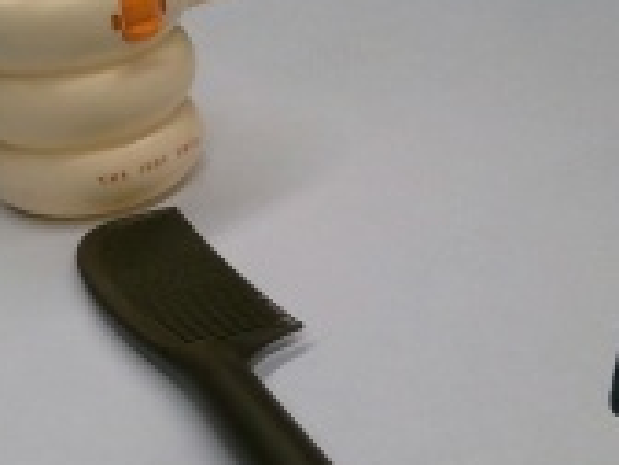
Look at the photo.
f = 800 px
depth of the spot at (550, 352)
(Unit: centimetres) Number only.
26
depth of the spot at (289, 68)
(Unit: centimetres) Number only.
48
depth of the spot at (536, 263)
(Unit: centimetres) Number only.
30
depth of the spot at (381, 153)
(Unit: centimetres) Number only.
38
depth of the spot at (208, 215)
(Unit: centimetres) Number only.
33
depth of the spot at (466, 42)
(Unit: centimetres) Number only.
50
